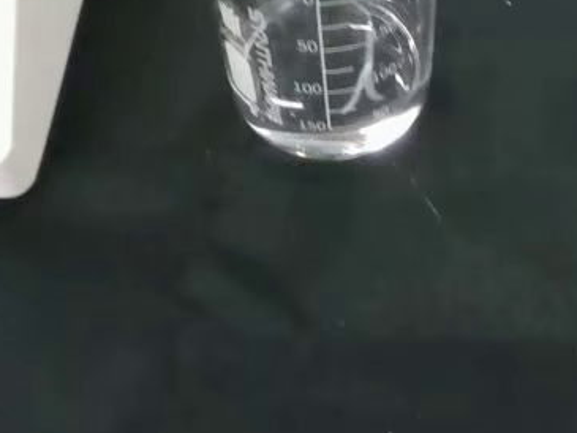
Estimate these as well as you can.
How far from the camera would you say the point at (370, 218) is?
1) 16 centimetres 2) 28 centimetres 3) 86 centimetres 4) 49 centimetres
2
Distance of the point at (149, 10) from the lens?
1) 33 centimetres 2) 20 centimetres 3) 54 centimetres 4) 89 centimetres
1
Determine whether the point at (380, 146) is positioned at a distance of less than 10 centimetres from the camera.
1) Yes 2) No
2
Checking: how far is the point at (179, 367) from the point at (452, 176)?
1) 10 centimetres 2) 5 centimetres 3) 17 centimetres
1
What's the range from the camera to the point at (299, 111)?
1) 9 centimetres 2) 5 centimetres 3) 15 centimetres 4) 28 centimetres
4
